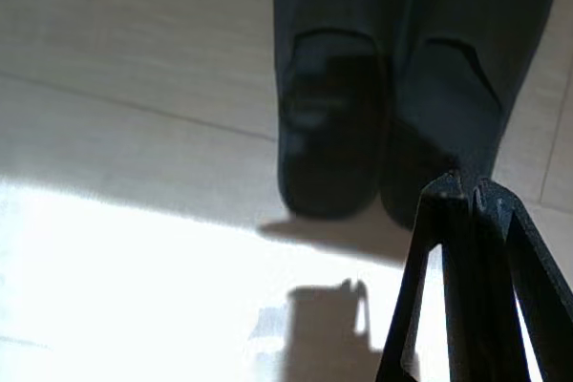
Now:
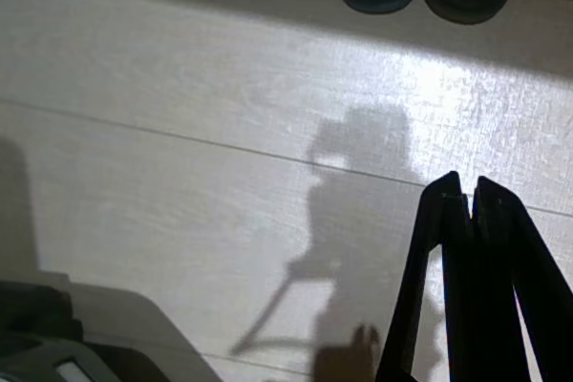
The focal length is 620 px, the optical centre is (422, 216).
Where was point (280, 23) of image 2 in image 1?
[211, 225]
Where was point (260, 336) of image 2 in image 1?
out of view
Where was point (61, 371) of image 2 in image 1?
out of view
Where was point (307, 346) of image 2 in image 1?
out of view
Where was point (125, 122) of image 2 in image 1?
[20, 337]
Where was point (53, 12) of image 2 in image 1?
out of view
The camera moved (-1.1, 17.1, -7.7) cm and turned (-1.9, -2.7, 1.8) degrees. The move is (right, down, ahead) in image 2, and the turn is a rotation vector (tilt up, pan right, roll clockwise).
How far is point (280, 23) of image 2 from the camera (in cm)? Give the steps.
Match in image 1: (211, 225)
Lens distortion: small
Corrected for the turn = (211, 225) rotated by (1.9, 2.7, -1.8) degrees = (243, 211)
Disparity in y = 211 - 23 = 188 px
Pixels from centre = 211 - 216 = -5 px
Depth = (focal length * move down - pixels from centre * move ahead) / disparity = (620 * 17.1 - (-5) * (-7.7)) / 188 = (10602 - 38.5) / 188 = 10563.5 / 188 = 56.2 cm
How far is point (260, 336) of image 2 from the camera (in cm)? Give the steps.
Match in image 1: out of view, so can't triangulate
Depth by eye: about 57.8 cm
